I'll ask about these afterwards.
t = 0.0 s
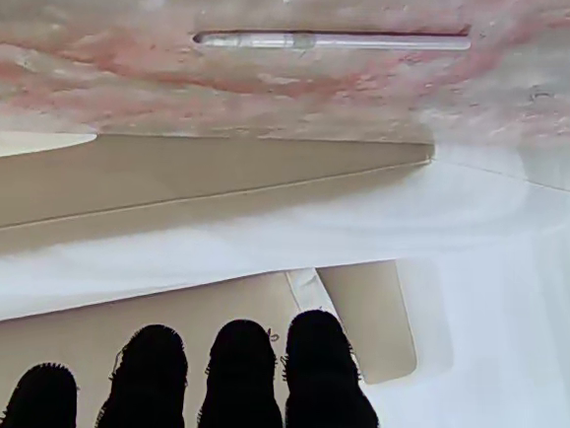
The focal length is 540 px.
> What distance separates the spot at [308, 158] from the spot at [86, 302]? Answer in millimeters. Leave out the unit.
264
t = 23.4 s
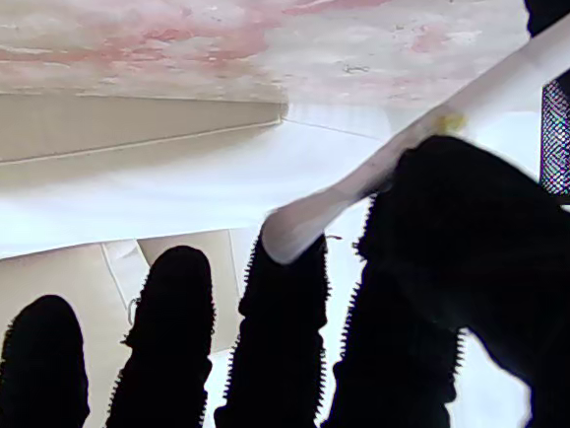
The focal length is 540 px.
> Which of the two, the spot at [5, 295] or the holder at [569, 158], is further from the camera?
spot at [5, 295]
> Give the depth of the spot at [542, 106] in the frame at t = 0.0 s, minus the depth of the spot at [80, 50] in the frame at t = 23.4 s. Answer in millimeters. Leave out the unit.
189
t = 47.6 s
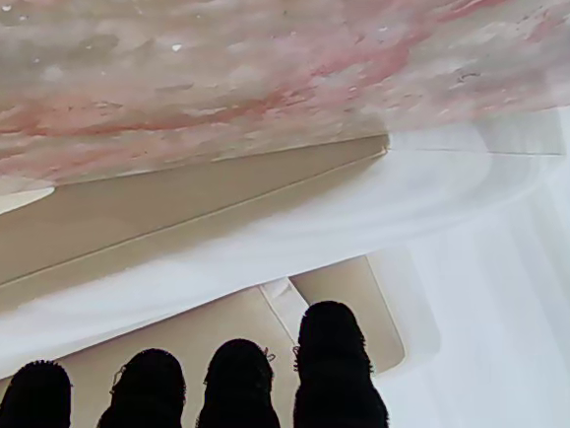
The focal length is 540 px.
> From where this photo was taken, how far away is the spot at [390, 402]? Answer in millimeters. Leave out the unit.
552
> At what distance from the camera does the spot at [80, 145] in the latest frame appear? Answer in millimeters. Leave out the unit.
395
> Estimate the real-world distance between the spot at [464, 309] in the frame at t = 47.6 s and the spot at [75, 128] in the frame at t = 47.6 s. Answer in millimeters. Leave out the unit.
465
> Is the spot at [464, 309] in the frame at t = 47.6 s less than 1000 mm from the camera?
yes
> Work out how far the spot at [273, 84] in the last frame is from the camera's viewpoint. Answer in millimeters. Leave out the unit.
368
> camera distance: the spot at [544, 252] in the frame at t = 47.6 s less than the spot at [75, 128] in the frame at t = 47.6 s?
no
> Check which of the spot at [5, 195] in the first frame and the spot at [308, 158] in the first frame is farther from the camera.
spot at [308, 158] in the first frame
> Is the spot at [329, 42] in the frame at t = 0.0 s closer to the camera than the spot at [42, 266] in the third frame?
yes
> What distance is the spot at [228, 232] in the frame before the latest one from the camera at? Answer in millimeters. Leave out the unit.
538
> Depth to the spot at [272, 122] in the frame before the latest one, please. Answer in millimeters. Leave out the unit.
568
